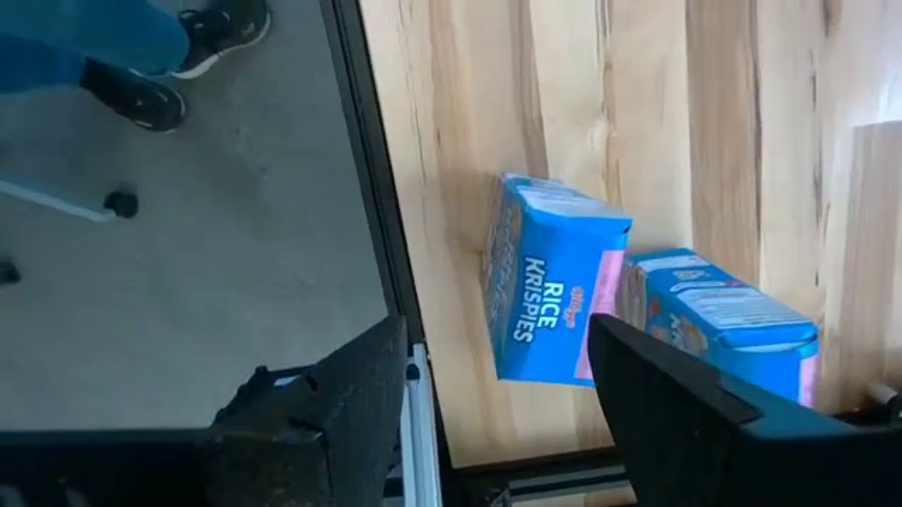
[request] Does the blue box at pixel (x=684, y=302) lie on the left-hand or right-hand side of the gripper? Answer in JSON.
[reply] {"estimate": "right"}
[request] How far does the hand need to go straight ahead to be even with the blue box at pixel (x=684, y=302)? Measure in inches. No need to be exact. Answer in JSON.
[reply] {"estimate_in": 4}
